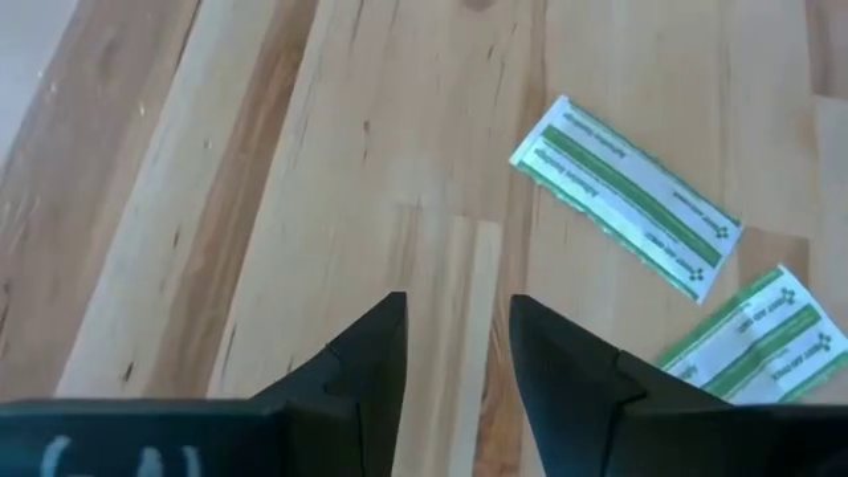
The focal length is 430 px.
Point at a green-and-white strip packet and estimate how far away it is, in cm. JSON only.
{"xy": [596, 171], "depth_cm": 16.8}
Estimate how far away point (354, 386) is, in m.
0.061
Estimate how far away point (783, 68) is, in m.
0.192
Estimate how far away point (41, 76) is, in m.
0.155
